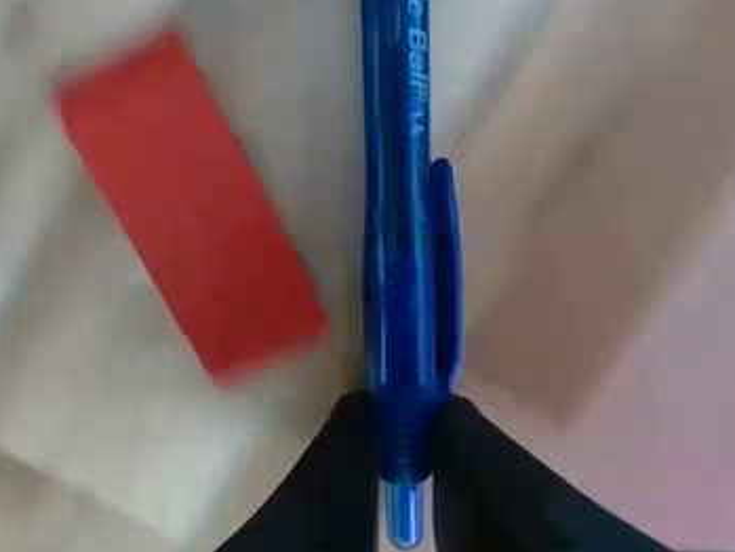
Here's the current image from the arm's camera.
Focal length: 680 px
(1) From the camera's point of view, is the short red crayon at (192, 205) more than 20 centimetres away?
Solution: No
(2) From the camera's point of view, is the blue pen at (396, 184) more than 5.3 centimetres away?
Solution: Yes
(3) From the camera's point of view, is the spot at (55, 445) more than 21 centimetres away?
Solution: No
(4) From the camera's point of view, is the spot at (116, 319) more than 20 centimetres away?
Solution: No
